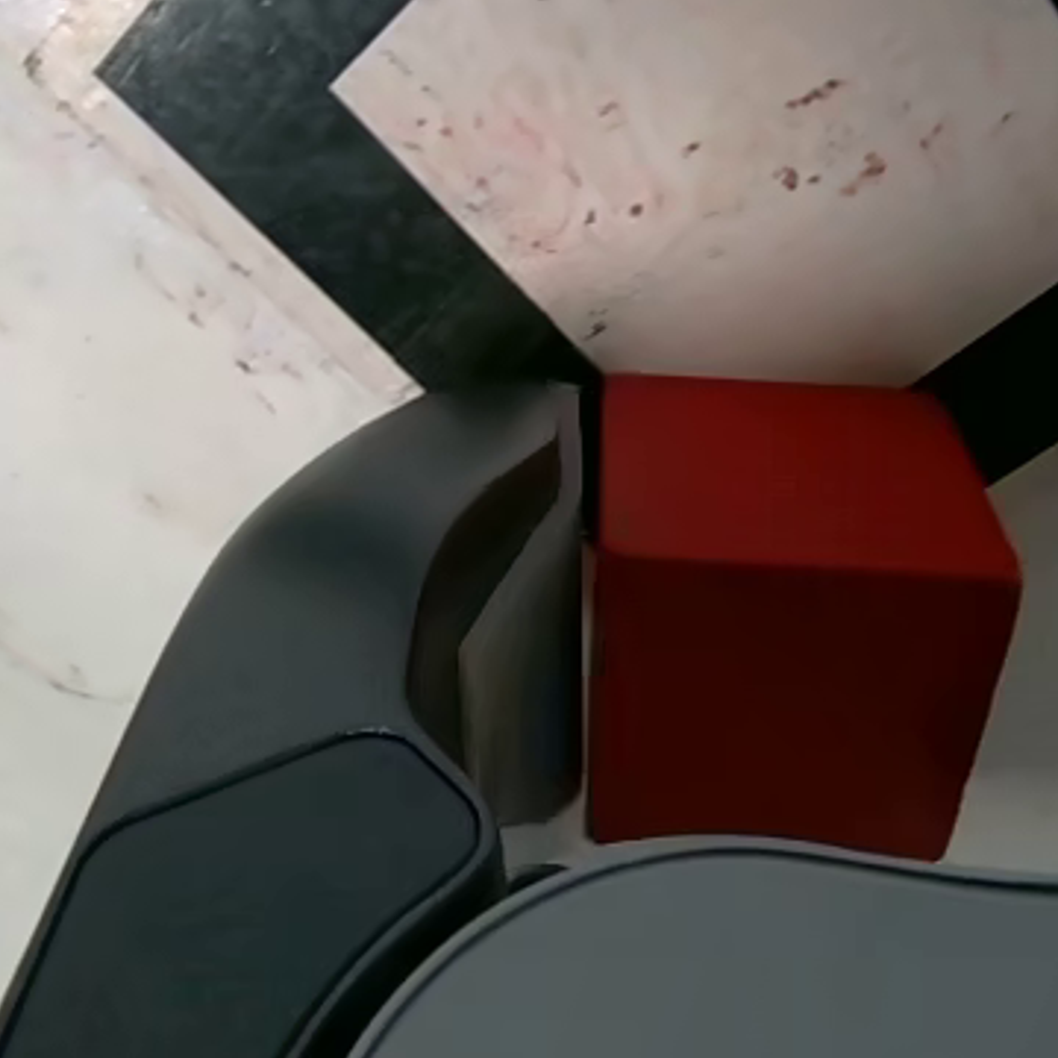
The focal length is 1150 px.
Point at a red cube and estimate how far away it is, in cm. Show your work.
Location: (789, 606)
Opposite edges: (592, 607), (1012, 630)
Span in the image = √((1012 - 592)² + (630 - 607)²) = 421 px
Physical span ≈ 4.0 cm
Depth = focal length · physical span / span in the image = 1150 · 4.0 / 421 = 10.9 cm
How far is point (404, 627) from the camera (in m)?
0.08
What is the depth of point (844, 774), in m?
0.12
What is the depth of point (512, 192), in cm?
12.9
